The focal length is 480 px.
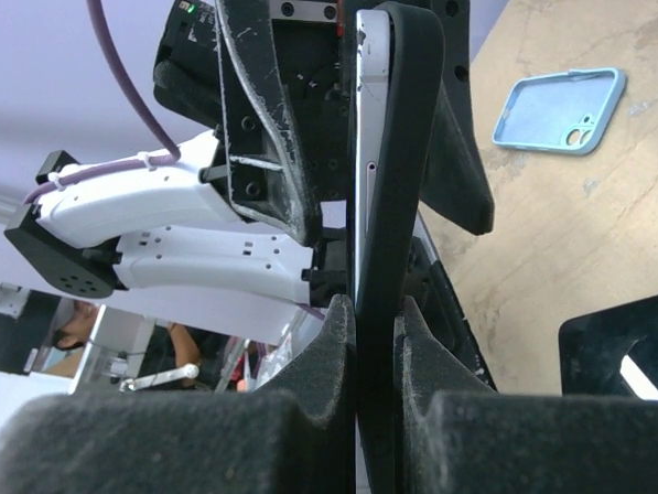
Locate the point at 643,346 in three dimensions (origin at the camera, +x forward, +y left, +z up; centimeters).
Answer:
(28.3, -20.1, -6.4)

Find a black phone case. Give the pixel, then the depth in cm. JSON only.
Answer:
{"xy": [400, 148], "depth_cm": 10.3}

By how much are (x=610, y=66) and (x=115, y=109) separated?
614mm

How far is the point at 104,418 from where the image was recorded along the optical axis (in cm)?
3.5

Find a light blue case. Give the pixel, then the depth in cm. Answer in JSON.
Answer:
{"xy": [557, 109], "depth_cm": 43.9}

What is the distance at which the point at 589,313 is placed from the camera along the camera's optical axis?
0.328 meters

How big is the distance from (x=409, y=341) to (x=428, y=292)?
0.445 metres

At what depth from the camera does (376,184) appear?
0.106m

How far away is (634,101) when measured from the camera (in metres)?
0.357

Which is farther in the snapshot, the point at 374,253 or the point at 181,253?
the point at 181,253

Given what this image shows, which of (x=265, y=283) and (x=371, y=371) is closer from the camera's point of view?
(x=371, y=371)

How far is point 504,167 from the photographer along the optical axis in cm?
50.0

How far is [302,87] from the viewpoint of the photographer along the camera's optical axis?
23.4 centimetres

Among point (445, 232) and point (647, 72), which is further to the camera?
point (445, 232)

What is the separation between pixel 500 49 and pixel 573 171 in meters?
0.255

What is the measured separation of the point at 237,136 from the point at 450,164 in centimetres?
9.6

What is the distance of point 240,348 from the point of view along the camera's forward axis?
160.7 cm

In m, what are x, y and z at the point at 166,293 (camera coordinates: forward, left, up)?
(1.062, 0.342, -0.100)

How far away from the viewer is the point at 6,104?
68.5cm
